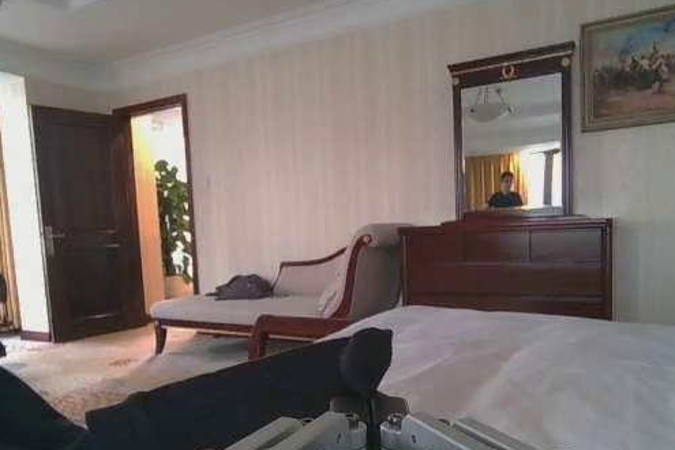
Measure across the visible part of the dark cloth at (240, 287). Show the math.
True size ~ 44.5 cm
Edge pixels: (217, 287), (272, 287)
Apparent size = 272 - 217 = 55 px
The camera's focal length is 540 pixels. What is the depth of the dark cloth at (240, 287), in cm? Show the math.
Depth = focal length * true size / apparent size = 540 * 44.5 / 55 = 436.9 cm
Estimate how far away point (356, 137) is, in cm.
382.1
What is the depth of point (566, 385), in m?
0.827
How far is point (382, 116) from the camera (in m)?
3.707
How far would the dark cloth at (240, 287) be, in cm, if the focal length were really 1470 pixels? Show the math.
Depth = focal length * true size / apparent size = 1470 * 44.5 / 55 = 1189.4 cm
